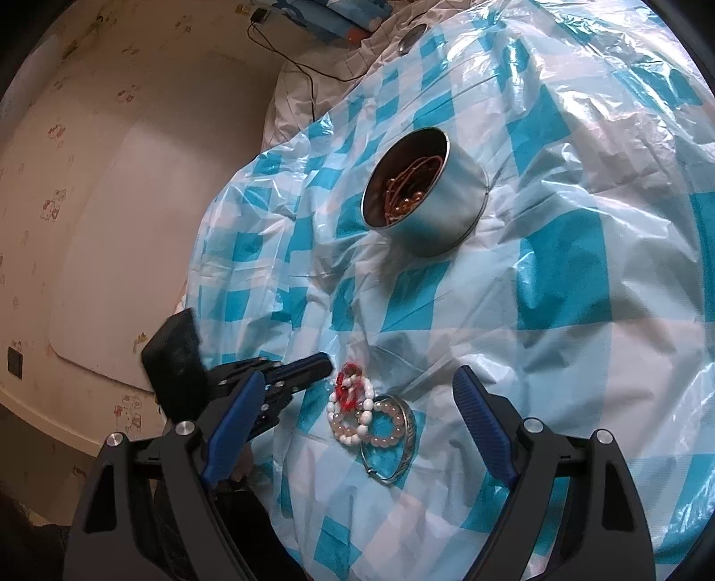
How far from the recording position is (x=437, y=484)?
13.0 centimetres

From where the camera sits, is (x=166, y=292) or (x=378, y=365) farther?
(x=166, y=292)

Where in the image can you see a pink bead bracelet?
(387, 424)

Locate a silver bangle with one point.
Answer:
(399, 452)

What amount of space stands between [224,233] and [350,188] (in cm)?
26.5

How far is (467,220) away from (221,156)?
0.951m

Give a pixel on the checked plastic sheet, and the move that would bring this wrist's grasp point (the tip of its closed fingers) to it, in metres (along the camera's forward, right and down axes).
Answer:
[558, 267], offset (-0.019, 0.098, -0.052)

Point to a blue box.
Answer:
(330, 17)

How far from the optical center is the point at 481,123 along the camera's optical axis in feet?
0.621

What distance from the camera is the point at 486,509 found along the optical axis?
95mm

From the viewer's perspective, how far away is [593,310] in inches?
3.52

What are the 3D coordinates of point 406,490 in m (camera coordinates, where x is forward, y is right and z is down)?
(0.145, 0.031, 0.123)

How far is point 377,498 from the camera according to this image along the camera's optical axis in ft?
0.515

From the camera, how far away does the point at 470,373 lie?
0.340 ft

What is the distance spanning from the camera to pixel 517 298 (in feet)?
0.428

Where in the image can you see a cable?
[295, 64]

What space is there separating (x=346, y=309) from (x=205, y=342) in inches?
10.98

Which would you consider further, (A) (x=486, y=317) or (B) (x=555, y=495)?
(A) (x=486, y=317)

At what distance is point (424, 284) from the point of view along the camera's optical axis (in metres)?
0.197

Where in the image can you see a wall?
(111,178)

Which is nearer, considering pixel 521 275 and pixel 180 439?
pixel 180 439

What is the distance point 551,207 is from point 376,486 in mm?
212

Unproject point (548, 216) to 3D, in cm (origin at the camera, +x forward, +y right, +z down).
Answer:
(11.8, 10.2, -4.5)
